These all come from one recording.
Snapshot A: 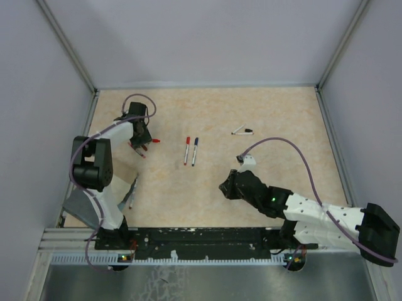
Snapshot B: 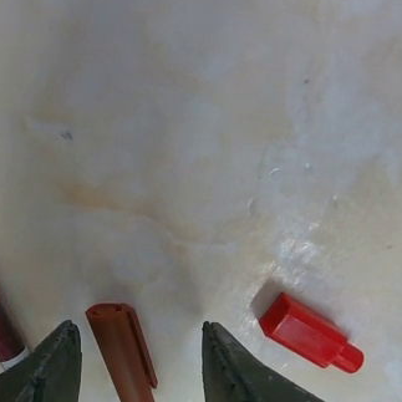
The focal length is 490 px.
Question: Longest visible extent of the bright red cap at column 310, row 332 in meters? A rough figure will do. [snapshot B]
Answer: 0.04 m

